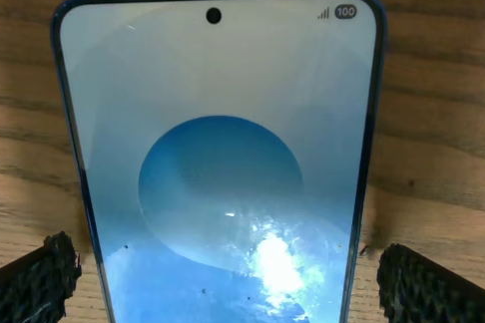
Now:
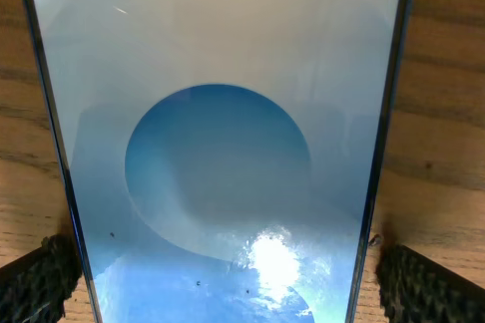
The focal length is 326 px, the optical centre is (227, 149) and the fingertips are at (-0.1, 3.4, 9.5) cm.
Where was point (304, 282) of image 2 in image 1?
[300, 289]
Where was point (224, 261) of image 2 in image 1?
[226, 270]
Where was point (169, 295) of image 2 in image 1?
[176, 302]
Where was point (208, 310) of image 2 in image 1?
[212, 316]
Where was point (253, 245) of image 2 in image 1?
[253, 256]
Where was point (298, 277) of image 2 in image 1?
[295, 285]
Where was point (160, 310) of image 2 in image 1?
[168, 315]
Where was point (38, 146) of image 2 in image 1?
[61, 168]
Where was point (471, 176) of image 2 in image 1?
[450, 192]
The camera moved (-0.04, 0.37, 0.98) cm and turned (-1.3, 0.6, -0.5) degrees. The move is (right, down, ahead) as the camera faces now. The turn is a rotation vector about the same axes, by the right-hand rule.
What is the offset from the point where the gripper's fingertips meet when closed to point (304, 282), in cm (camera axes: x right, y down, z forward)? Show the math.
Match in image 1: (300, 289)
Lens distortion: small
With the camera's turn undone = (300, 289) rotated by (1.3, -0.6, 0.5) degrees = (295, 281)
Disparity in x = 295 - 304 = -9 px, too small to triangulate
Depth: about 8.7 cm
Right of the camera = (x - centre x) * depth / focal length = (304 - 227) * 8.7 / 326 = 2.1 cm
Down from the camera = (y - centre y) * depth / focal length = (282 - 149) * 8.7 / 326 = 3.5 cm
From the fingertips = (right, down, depth) - fingertips = (2.1, 3.5, 8.7) - (-0.1, 3.4, 9.5) = (2.2, 0.1, -0.8) cm
Is that point where the fingertips would close? maybe
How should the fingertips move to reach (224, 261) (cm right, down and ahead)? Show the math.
Match in image 1: (226, 270)
Lens distortion: small
With the camera's turn undone = (226, 270) rotated by (1.3, -0.6, 0.5) degrees = (222, 262)
Disparity in x = 222 - 224 = -2 px, too small to triangulate
Depth: about 8.4 cm
Right of the camera = (x - centre x) * depth / focal length = (224 - 227) * 8.4 / 326 = -0.1 cm
Down from the camera = (y - centre y) * depth / focal length = (261 - 149) * 8.4 / 326 = 2.9 cm
From the fingertips = (right, down, depth) - fingertips = (-0.1, 2.9, 8.4) - (-0.1, 3.4, 9.5) = (0.0, -0.5, -1.1) cm
Is that point where the fingertips would close? yes
